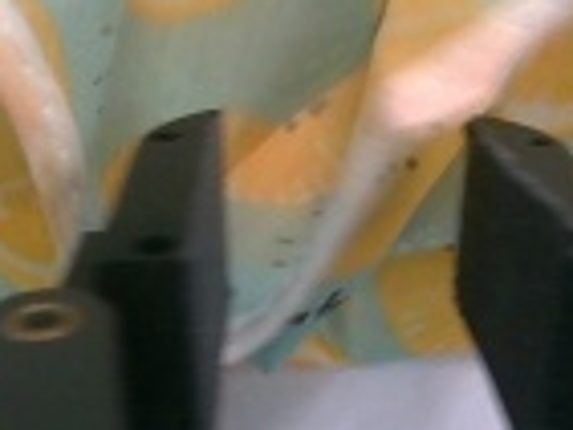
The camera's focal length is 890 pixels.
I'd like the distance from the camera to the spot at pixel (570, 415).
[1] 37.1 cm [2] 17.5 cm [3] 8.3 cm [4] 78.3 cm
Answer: 3
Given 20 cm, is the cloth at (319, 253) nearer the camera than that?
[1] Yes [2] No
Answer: 1
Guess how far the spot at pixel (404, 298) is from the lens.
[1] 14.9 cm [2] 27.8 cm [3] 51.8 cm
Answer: 1
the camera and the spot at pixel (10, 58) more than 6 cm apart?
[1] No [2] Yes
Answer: 2
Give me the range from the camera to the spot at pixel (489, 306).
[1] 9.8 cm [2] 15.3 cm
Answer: 1
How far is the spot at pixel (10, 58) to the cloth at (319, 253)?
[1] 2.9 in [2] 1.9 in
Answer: 2
